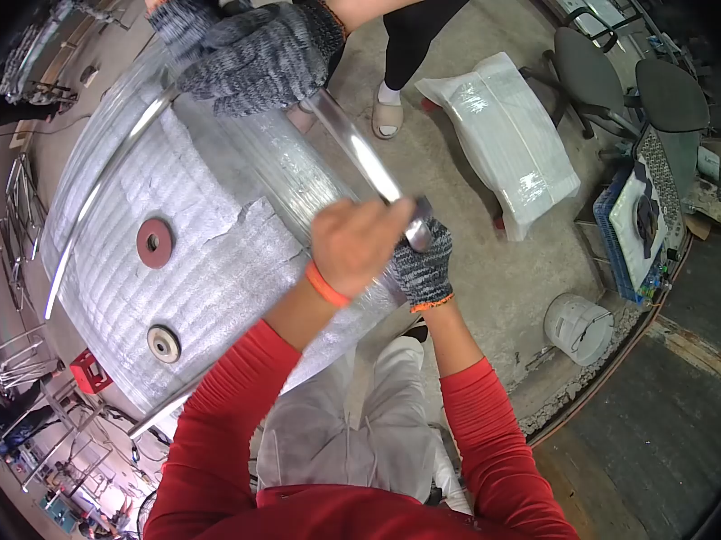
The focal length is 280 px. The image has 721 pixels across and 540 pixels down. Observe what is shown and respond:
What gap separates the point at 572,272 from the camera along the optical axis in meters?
1.20

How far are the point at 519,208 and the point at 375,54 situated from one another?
2.969 feet

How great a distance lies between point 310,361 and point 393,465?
0.31m

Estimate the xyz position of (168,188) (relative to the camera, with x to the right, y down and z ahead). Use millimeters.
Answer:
(-287, -127, 331)

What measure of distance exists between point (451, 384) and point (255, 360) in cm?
23.5

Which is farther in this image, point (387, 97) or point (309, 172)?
point (387, 97)

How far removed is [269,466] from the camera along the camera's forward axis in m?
0.42

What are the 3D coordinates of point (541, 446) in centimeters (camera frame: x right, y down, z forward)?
(104.6, 98.9, 108.7)

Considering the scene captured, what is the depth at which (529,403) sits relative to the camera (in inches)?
47.84

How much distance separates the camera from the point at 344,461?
0.45 metres

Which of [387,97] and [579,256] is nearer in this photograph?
[387,97]

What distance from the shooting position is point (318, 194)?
0.36m

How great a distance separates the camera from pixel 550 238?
1161mm

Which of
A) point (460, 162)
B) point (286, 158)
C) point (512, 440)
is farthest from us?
point (460, 162)

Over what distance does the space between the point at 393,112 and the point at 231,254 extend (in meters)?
0.92

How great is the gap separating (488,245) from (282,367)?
1.12 m

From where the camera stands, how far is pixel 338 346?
41.4 cm

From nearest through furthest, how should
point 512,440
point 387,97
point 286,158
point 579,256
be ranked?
point 512,440 → point 286,158 → point 387,97 → point 579,256

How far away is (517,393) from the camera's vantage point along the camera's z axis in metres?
1.33

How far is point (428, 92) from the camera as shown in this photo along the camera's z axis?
0.86 m

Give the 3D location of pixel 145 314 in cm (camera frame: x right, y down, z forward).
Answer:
(-38.7, 7.5, 38.3)

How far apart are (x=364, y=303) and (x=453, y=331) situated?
0.14 metres

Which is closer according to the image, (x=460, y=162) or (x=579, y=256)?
(x=460, y=162)
